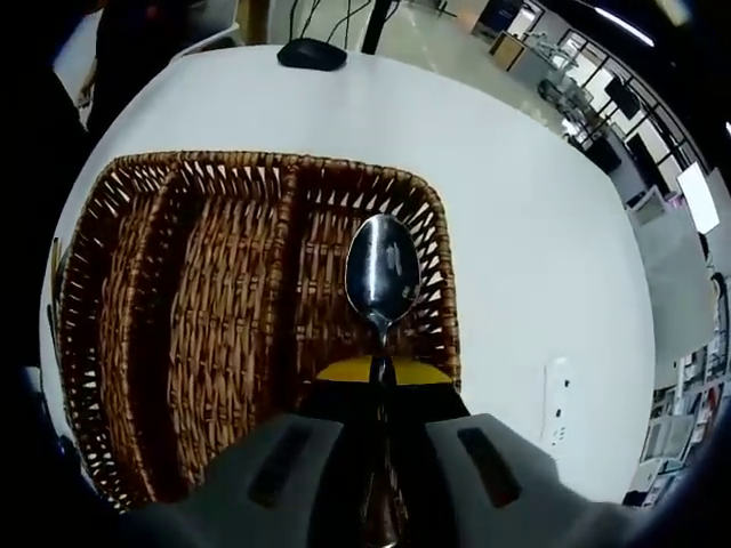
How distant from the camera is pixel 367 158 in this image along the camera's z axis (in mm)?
203

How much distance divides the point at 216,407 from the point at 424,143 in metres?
0.288

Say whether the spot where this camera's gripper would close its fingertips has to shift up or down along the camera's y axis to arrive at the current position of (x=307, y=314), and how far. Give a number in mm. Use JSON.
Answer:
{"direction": "up", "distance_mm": 21}

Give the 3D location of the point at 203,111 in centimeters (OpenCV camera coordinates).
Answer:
(-19.0, -15.8, 17.8)

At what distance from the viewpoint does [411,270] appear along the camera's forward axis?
0.464 ft

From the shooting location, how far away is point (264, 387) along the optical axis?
112 mm

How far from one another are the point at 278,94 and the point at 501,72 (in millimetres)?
4834

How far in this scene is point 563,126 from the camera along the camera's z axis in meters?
2.913

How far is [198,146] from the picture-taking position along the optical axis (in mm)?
162

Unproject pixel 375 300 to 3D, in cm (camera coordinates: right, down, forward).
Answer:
(-0.1, 2.5, 13.3)

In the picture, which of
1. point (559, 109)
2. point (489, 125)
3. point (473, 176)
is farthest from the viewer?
point (559, 109)

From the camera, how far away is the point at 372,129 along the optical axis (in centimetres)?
22.1

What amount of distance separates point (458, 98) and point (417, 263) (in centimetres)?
32.1

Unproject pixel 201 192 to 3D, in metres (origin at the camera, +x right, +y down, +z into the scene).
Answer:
(-0.125, -0.045, 0.135)

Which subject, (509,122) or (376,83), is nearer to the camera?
(376,83)

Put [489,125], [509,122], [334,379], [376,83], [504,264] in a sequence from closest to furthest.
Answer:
[334,379], [504,264], [376,83], [489,125], [509,122]

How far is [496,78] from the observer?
2.687 metres

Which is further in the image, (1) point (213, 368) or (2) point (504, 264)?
(2) point (504, 264)

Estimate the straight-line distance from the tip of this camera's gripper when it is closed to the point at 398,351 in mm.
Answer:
13

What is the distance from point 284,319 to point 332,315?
29mm

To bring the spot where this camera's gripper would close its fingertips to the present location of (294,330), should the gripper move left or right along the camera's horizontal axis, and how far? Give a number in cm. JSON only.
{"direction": "left", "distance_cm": 5.9}

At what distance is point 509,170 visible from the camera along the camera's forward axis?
0.877 feet

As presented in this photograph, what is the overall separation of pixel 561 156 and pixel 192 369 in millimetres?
640

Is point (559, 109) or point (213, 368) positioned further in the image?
point (559, 109)

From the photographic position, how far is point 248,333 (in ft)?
0.398

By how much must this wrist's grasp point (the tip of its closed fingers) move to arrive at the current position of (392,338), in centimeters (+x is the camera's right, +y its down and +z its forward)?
(-0.2, -0.4, 1.5)
